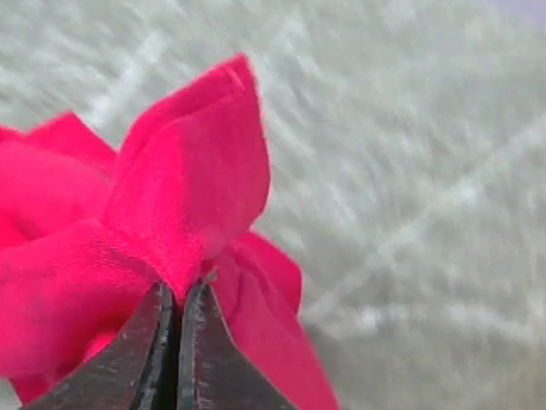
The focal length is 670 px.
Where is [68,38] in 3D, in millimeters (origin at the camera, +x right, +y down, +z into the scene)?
(-177, -144, 566)

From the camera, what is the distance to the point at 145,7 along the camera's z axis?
0.574m

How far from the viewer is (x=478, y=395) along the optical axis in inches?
17.32

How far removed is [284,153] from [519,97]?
180mm

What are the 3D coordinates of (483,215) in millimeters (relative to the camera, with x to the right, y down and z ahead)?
(147, 7, 487)

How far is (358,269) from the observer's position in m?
0.476

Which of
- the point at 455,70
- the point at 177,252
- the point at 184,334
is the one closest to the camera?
the point at 184,334

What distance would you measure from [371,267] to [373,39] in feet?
0.626

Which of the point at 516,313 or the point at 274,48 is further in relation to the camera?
the point at 274,48

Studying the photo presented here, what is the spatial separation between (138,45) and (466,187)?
0.942ft

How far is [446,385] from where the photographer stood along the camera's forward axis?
1.454 ft

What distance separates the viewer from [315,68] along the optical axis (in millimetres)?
541

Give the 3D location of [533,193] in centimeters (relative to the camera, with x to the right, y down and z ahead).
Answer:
(18.2, -0.8, 49.2)

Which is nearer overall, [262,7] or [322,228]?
[322,228]

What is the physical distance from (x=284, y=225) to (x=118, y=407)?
1.356 feet

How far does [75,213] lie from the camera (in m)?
0.249

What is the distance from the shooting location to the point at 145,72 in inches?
21.60

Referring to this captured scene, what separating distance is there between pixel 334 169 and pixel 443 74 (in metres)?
0.116

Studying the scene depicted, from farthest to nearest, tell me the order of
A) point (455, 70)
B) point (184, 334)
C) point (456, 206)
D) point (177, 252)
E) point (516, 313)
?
1. point (455, 70)
2. point (456, 206)
3. point (516, 313)
4. point (177, 252)
5. point (184, 334)

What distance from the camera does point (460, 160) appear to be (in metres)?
0.504

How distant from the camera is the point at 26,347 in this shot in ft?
0.836

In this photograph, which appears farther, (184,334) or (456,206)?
(456,206)

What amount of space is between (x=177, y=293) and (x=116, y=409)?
5.9cm
